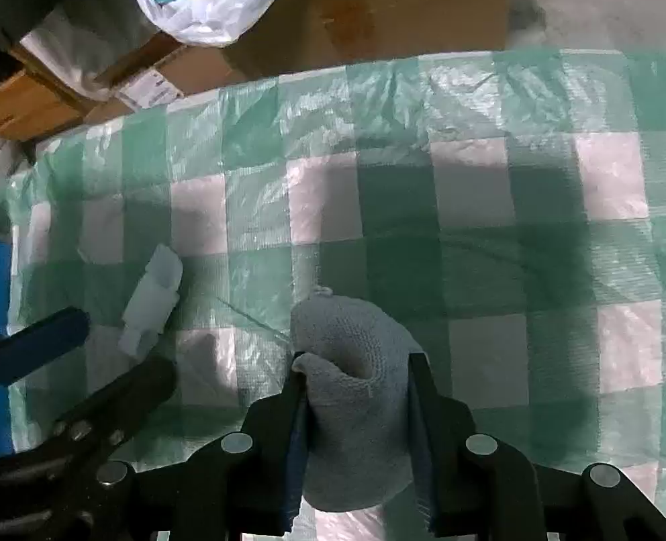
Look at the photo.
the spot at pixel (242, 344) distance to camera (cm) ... 17.2
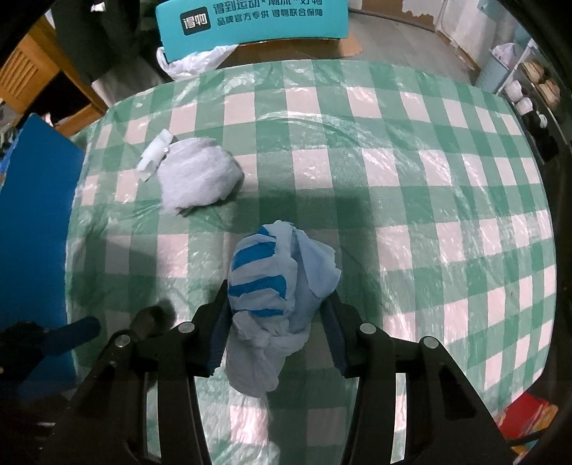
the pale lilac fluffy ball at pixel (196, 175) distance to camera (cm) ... 13.8
